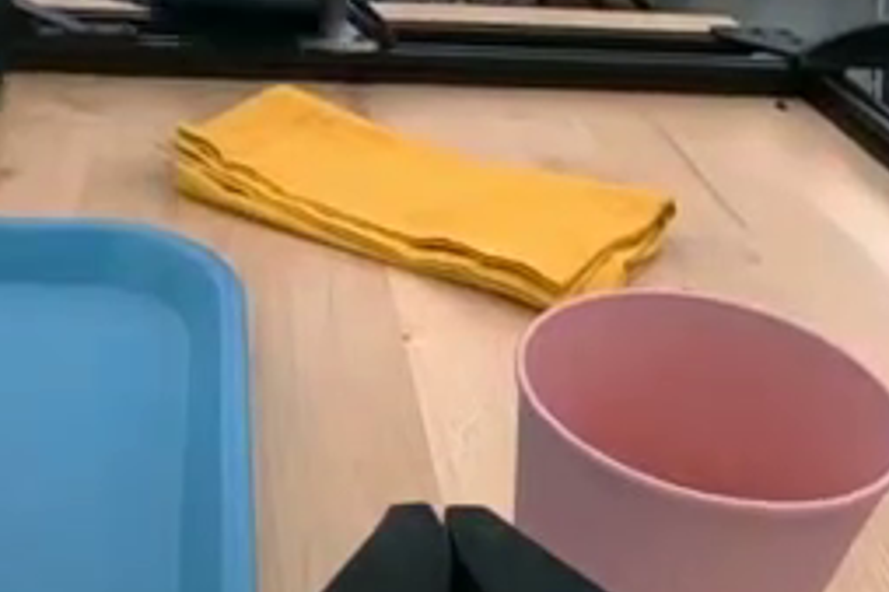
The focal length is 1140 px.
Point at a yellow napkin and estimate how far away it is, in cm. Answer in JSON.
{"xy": [533, 232], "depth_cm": 50.9}
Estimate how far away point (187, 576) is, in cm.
32.7
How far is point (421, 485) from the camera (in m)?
0.38
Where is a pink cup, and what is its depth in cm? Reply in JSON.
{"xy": [712, 432], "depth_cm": 27.6}
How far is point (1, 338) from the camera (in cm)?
43.4
